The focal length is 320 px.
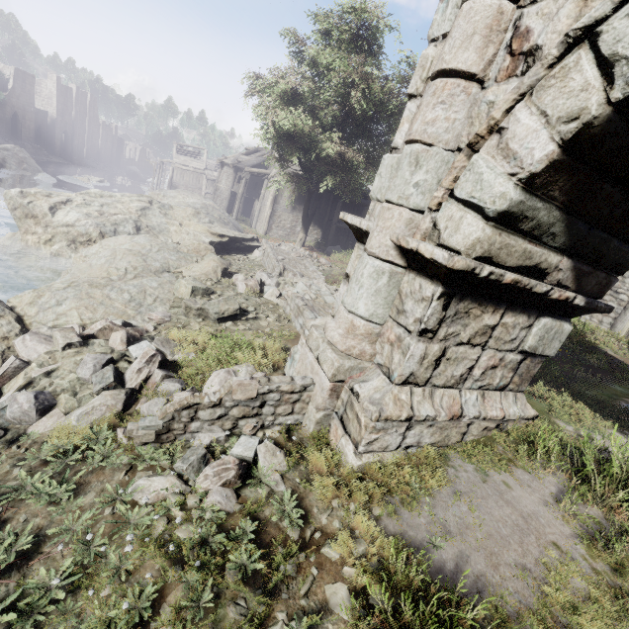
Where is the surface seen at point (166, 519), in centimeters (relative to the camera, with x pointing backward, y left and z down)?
(-291, 136, 189)

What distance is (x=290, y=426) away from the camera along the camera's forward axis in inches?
165

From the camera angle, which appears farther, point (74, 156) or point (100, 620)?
point (74, 156)

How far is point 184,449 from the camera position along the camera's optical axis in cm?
376

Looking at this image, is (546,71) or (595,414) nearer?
(546,71)

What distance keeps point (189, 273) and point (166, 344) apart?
4655 millimetres

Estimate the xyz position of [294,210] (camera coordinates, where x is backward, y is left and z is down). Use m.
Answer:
(-26.87, 1.71, -8.86)

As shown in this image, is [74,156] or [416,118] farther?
[74,156]

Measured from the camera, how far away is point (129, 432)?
3670 millimetres

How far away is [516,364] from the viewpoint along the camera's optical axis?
4302 millimetres

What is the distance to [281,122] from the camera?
13986 mm

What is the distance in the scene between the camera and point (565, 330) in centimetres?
423

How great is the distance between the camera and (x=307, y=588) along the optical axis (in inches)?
99.9

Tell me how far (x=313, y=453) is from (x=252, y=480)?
0.82m

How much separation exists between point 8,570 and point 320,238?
27342 millimetres

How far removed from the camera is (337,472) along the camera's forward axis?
3575 millimetres

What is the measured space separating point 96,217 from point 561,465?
52.1 ft

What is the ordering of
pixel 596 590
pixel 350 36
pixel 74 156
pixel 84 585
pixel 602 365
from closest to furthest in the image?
pixel 84 585, pixel 596 590, pixel 602 365, pixel 350 36, pixel 74 156

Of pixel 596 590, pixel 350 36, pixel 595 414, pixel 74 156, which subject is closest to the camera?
pixel 596 590

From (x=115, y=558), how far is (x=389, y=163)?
5034 millimetres

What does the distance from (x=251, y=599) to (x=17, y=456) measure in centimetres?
339

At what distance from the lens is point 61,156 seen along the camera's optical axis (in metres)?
59.0

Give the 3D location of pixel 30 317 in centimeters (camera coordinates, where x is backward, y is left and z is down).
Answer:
(-624, 561, 7)
